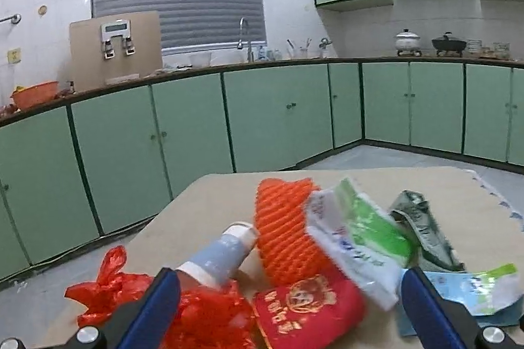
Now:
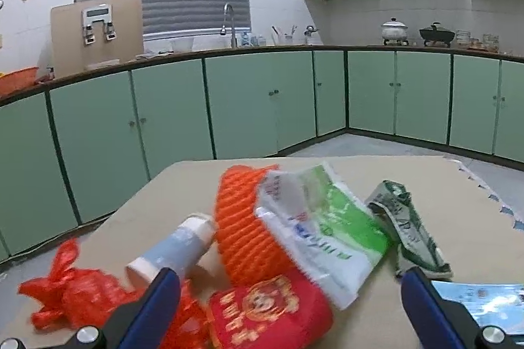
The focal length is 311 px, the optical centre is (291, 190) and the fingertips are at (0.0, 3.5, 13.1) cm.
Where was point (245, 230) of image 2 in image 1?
[283, 236]
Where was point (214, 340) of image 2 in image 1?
[261, 331]
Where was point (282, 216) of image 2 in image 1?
[327, 232]
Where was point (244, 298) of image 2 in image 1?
[286, 295]
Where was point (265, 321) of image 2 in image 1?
[307, 314]
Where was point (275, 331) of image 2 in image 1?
[316, 321]
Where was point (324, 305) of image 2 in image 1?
[358, 298]
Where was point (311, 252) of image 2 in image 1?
[356, 263]
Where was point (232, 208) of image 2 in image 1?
[271, 217]
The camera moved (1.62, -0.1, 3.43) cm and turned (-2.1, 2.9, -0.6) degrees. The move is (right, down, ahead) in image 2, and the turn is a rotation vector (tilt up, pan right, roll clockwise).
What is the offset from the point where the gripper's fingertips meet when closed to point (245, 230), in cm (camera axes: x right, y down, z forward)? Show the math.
Match in image 1: (283, 236)
Lens distortion: small
Corrected for the turn = (283, 236) rotated by (2.1, -2.9, 0.6) degrees = (267, 224)
Disparity in x = 267 - 245 = 22 px
Pixels from centre = 267 - 291 = -24 px
Depth = (focal length * move right - pixels from centre * move ahead) / disparity = (311 * 1.62 - (-24) * 3.43) / 22 = (503.82 - (-82.32)) / 22 = 586.14 / 22 = 26.6 cm
Right of the camera = (x - centre x) * depth / focal length = (245 - 291) * 26.6 / 311 = -3.9 cm
Down from the camera = (y - centre y) * depth / focal length = (230 - 190) * 26.6 / 311 = 3.4 cm
From the fingertips = (right, down, depth) - fingertips = (-3.9, 3.4, 26.6) - (0.0, 3.5, 13.1) = (-3.9, -0.1, 13.5) cm
Between the fingers? no
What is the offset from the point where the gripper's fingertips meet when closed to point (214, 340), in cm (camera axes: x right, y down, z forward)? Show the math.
Match in image 1: (261, 331)
Lens distortion: too large to triangulate
Estimated depth ~ 18.4 cm
Right of the camera ~ -5.1 cm
Down from the camera ~ 9.8 cm
From the fingertips = (right, down, depth) - fingertips = (-5.1, 9.8, 18.4) - (0.0, 3.5, 13.1) = (-5.1, 6.3, 5.3) cm
Between the fingers? no
